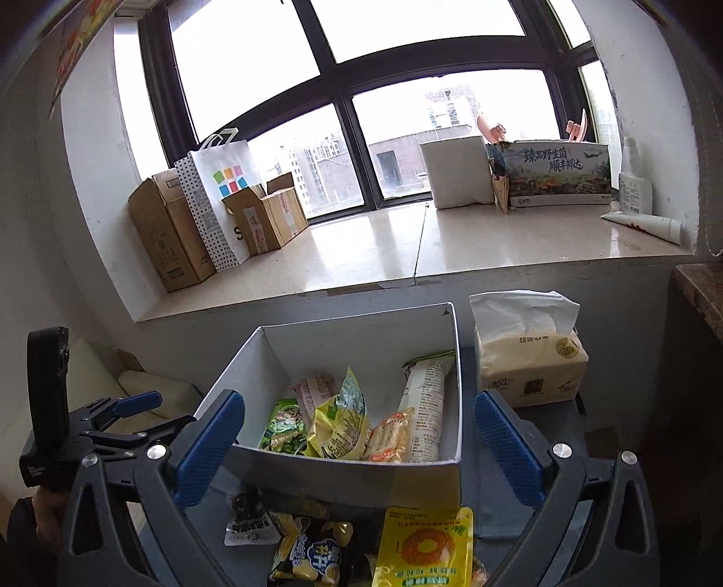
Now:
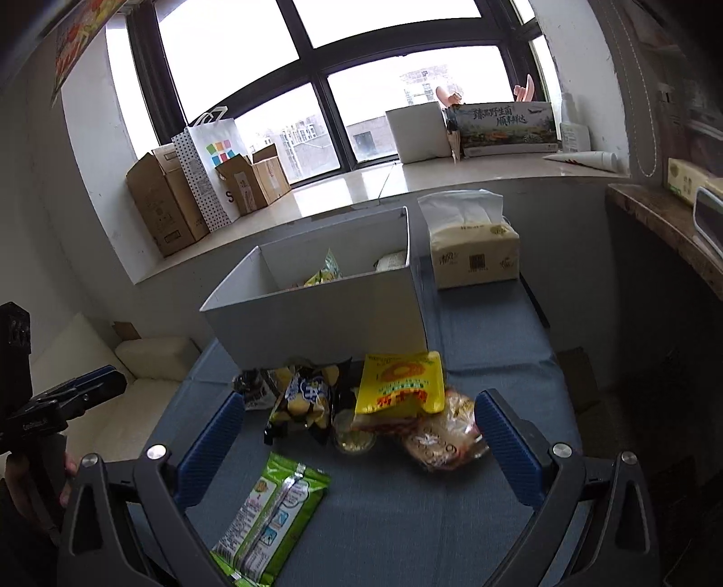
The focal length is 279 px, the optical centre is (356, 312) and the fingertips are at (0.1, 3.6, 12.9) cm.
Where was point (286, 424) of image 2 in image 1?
[291, 580]
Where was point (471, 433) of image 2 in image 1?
out of view
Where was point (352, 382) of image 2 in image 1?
[368, 541]
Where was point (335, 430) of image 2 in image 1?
out of view
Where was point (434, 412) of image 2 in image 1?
out of view
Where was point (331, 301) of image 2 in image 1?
[354, 476]
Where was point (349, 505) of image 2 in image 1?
out of view
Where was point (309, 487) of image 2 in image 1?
out of view
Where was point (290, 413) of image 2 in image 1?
[295, 576]
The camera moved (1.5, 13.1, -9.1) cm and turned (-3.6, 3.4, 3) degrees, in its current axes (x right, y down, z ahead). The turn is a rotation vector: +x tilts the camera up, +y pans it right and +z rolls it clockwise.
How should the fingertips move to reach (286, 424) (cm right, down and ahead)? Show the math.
Match in image 1: (291, 580)
Lens distortion: too large to triangulate
Estimated depth ≈ 27.6 cm
Right of the camera ≈ -7.5 cm
Down from the camera ≈ 12.0 cm
From the fingertips = (right, down, depth) - fingertips = (-7.5, 12.0, 27.6) - (0.1, 3.6, 12.9) = (-7.6, 8.4, 14.7) cm
Would the fingertips close on that exact spot? no
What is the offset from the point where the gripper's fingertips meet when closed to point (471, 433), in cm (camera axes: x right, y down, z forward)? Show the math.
Match in image 1: out of view, so can't triangulate
Estimated depth ≈ 20.2 cm
Right of the camera ≈ 9.6 cm
Down from the camera ≈ 10.1 cm
From the fingertips = (right, down, depth) - fingertips = (9.6, 10.1, 20.2) - (0.1, 3.6, 12.9) = (9.5, 6.5, 7.3) cm
Would the fingertips close on that exact spot? no
